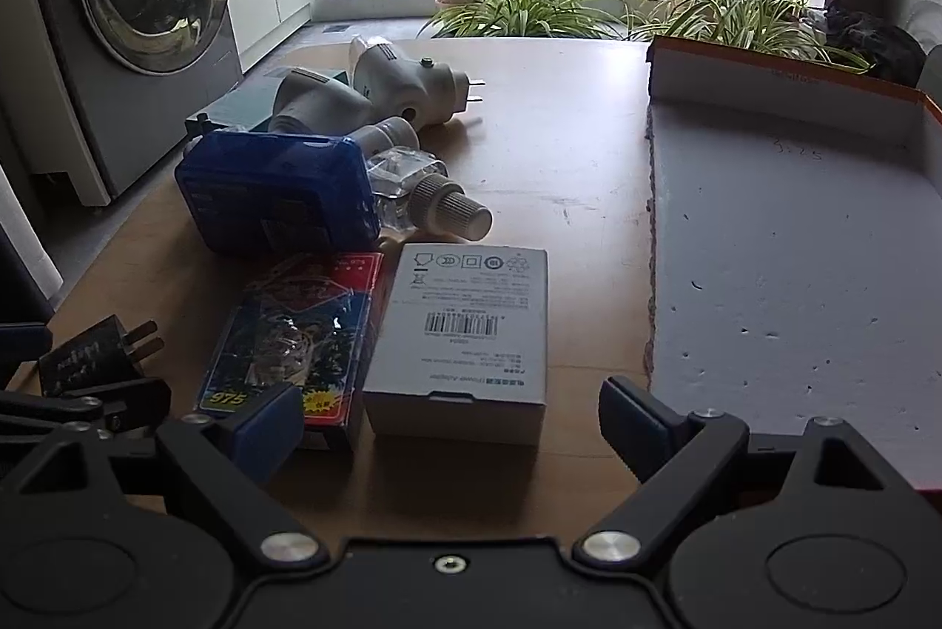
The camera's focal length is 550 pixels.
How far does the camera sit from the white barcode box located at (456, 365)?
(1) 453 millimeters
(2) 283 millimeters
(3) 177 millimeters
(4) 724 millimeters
3
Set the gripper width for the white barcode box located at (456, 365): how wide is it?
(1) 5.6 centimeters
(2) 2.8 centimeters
1
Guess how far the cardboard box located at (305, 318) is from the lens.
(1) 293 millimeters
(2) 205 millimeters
2
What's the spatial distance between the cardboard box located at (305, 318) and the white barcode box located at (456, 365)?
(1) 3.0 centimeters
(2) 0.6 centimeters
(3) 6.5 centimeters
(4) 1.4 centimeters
3
